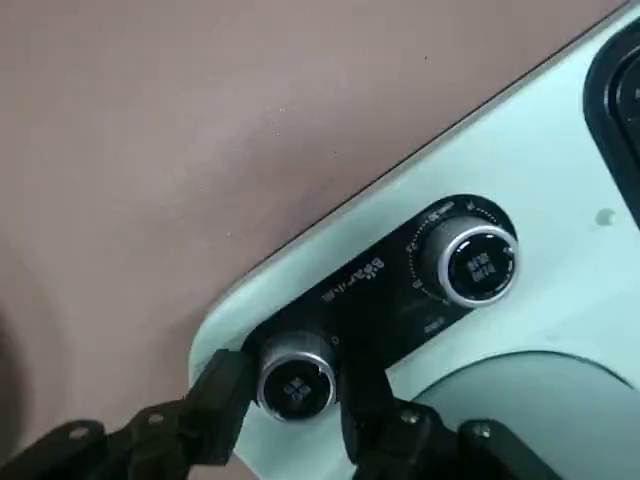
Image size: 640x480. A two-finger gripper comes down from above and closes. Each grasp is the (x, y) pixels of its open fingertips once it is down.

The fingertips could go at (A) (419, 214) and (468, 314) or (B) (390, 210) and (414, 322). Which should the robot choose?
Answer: A

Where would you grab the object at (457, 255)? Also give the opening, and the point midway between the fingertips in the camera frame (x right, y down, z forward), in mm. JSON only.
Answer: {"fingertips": [[421, 316], [498, 197]], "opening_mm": 57, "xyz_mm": [56, 6, 157]}

